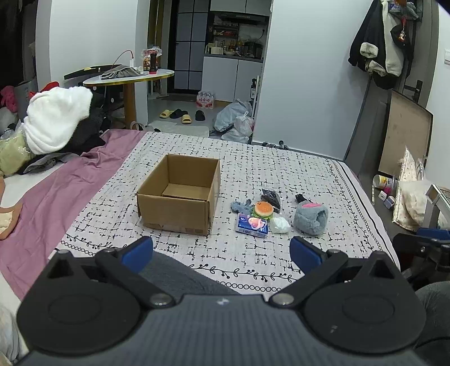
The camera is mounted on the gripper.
The true length of the blue tissue pack, not its pixel size, is 7.5 cm.
Comparing how far the blue tissue pack and the cardboard box seen at [191, 193] are from the camera, the nearer is the blue tissue pack.
Looking through the camera, the purple sheet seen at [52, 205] is about 46.5 cm away.
